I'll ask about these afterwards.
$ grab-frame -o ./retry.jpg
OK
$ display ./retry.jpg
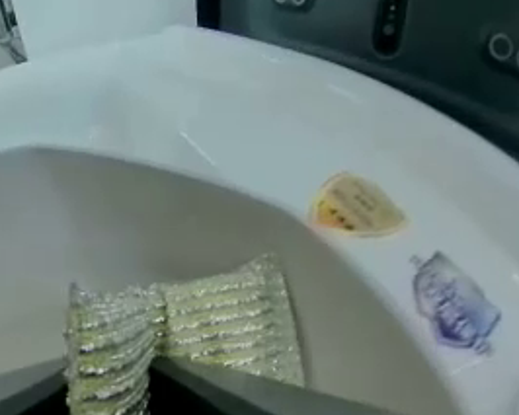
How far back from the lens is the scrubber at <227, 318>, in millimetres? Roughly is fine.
109 millimeters.
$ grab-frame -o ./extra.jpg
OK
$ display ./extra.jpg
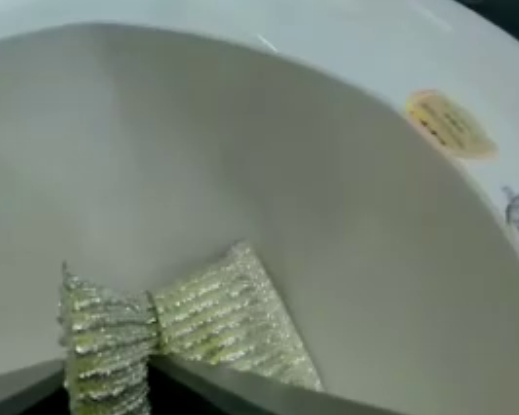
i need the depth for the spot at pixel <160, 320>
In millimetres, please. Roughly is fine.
104 millimeters.
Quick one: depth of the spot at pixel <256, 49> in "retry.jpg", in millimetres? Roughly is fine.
241 millimeters.
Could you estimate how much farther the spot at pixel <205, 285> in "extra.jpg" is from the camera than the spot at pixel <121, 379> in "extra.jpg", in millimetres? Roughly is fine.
35 millimeters.
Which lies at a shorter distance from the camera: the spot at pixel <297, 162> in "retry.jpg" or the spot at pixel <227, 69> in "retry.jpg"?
The spot at pixel <297, 162> in "retry.jpg".
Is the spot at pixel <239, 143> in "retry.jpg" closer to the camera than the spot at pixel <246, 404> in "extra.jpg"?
No.
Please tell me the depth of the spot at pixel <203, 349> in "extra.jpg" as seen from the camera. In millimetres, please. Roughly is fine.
107 millimeters.
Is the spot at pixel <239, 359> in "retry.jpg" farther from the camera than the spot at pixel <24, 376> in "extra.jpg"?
Yes.
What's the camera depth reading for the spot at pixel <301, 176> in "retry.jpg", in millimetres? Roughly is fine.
146 millimeters.
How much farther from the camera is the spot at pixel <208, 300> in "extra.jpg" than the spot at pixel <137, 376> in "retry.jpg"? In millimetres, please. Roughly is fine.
32 millimeters.
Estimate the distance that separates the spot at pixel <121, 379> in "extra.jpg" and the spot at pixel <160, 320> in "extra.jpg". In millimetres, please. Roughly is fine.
27 millimeters.
